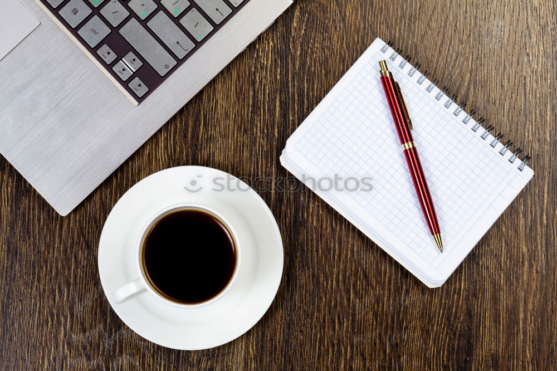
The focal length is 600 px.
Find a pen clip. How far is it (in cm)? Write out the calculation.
Pixel: (404, 106)
Opposite edges: (395, 81), (411, 130)
Size in the image = √((411 - 395)² + (130 - 81)²) = 52 px
True size ≈ 3.7 cm
Distance from the camera = focal length · true size / size in the image = 600 · 3.7 / 52 = 42.7 cm
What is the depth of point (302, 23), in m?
0.458
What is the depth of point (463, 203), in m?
0.431
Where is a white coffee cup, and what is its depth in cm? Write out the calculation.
Pixel: (143, 279)
Opposite edges: (115, 300), (228, 222)
Size in the image = √((228 - 115)² + (300 - 222)²) = 137 px
True size ≈ 9.0 cm
Distance from the camera = focal length · true size / size in the image = 600 · 9.0 / 137 = 39.4 cm
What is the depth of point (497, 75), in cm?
46.0
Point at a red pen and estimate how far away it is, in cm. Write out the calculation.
Pixel: (409, 149)
Opposite edges: (382, 60), (441, 251)
Size in the image = √((441 - 382)² + (251 - 60)²) = 200 px
True size ≈ 14.2 cm
Distance from the camera = focal length · true size / size in the image = 600 · 14.2 / 200 = 42.6 cm
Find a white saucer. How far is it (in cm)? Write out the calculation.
Pixel: (247, 279)
Opposite edges: (133, 186), (249, 328)
Size in the image = √((249 - 133)² + (328 - 186)²) = 183 px
True size ≈ 12.9 cm
Distance from the camera = focal length · true size / size in the image = 600 · 12.9 / 183 = 42.3 cm
